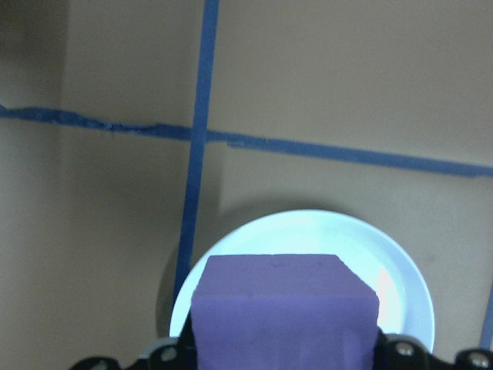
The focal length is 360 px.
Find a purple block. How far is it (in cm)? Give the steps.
Location: (278, 311)
Opposite edges: (191, 312), (377, 312)
Size in pixels = 377 - 191 = 186 px
Physical size ≈ 5.9 cm
Distance = focal length · physical size / size in pixels = 360 · 5.9 / 186 = 11.4 cm
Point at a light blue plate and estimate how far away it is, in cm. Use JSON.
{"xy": [302, 231], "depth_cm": 26.0}
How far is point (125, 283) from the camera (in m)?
0.263
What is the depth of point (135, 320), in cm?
26.7
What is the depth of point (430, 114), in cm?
26.0
